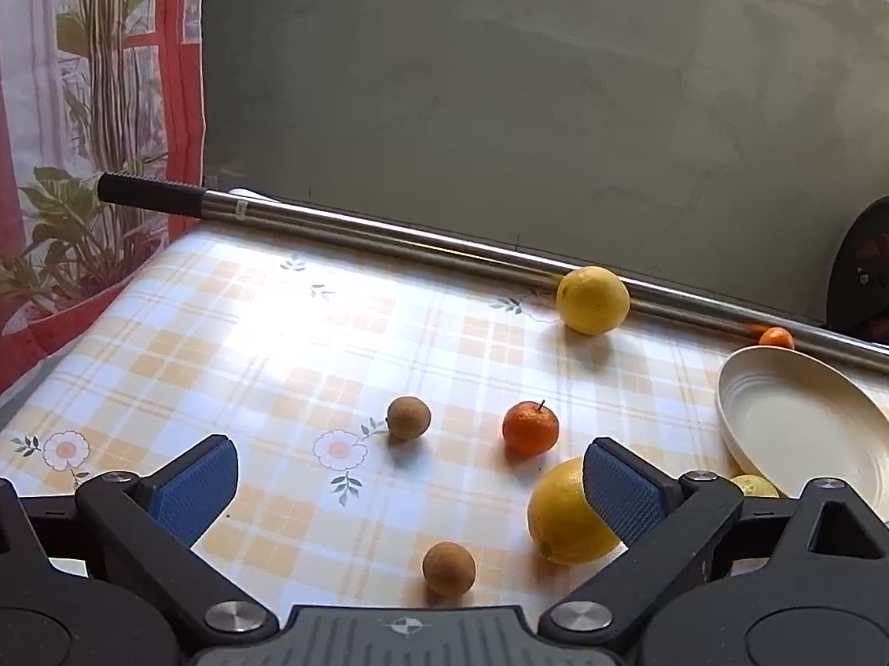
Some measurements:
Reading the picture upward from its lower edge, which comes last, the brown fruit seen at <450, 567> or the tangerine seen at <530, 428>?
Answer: The tangerine
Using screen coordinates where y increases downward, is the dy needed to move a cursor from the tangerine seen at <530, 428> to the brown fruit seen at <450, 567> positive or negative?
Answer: Positive
